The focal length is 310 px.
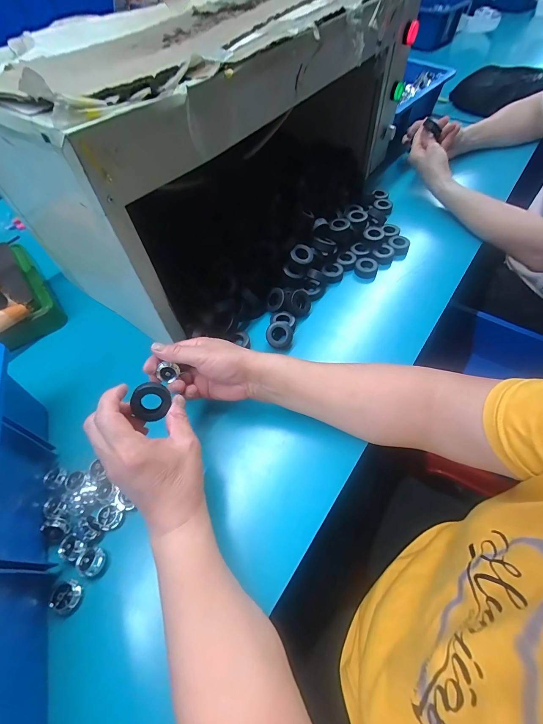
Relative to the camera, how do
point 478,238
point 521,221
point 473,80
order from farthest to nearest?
1. point 473,80
2. point 478,238
3. point 521,221

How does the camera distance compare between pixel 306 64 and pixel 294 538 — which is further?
pixel 306 64

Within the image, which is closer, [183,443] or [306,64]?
[183,443]

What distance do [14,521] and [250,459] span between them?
0.778 ft

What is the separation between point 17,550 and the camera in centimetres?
29.2

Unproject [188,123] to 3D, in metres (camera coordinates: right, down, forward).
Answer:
(-0.082, -0.234, 0.307)

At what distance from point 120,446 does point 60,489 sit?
160 millimetres

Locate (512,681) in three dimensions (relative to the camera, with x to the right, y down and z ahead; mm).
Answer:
(130, 172, 168)

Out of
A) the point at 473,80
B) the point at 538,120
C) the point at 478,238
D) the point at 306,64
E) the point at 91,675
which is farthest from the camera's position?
the point at 473,80

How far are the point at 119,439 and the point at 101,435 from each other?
0.017m

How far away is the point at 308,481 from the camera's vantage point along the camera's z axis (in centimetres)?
35.2

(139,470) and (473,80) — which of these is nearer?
(139,470)

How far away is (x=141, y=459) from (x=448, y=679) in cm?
24.9

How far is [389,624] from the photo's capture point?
0.305 metres

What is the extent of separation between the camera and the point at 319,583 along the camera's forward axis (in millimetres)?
478

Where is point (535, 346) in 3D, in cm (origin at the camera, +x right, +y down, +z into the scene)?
(58.1, -3.3, 68.9)

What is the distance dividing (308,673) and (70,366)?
0.539 meters

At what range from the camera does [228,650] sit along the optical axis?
8.78 inches

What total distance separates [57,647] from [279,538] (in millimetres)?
210

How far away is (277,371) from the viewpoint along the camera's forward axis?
1.119 feet

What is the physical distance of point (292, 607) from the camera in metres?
0.459

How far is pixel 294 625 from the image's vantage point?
44.6 centimetres

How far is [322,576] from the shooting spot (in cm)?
48.4
